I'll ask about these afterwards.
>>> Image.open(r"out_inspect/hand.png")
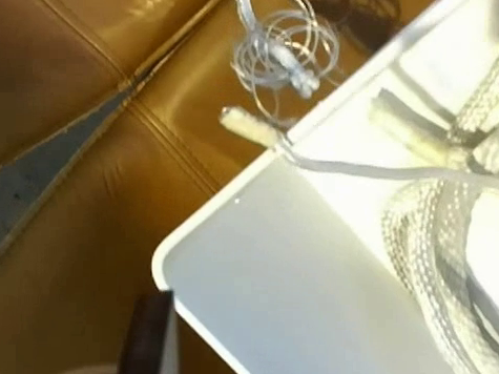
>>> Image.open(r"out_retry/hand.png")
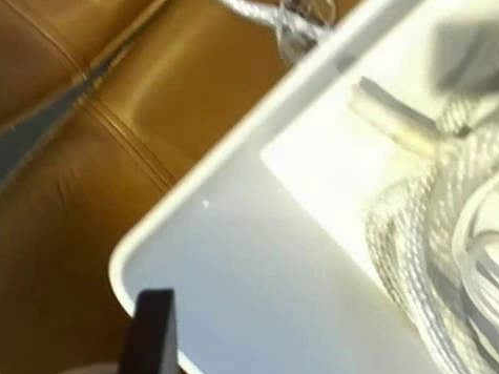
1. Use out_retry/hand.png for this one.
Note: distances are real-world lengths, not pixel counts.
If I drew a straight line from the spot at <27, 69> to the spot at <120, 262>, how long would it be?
They're about 14.4 centimetres apart.
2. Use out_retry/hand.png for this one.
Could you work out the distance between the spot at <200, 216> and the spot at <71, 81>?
11.3 centimetres or so.
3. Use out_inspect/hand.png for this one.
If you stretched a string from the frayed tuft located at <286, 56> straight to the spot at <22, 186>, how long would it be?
Straight line: 28.8 centimetres.
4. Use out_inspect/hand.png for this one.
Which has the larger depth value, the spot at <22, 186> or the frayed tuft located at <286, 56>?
the spot at <22, 186>
